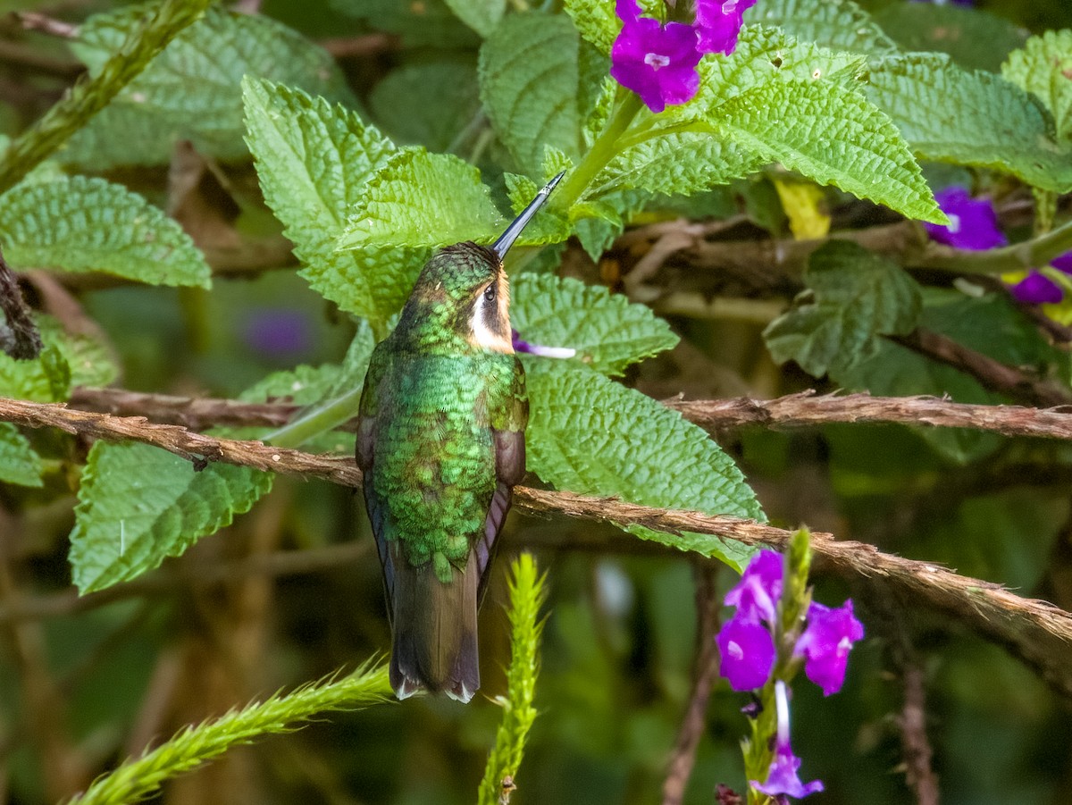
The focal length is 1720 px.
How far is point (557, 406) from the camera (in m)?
0.334
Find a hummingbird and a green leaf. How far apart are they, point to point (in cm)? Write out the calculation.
Hummingbird: pixel (446, 457), depth ≈ 33.0 cm
Green leaf: pixel (322, 194), depth ≈ 32.6 cm
Gap across the image ≈ 5.5 cm
Depth gap = 33.0 − 32.6 = 0.4 cm
Distance = √(gap across the image² + depth gap²) = √(5.5² + 0.4²) = 5.5 cm
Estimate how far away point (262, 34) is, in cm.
42.8
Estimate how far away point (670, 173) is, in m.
0.311
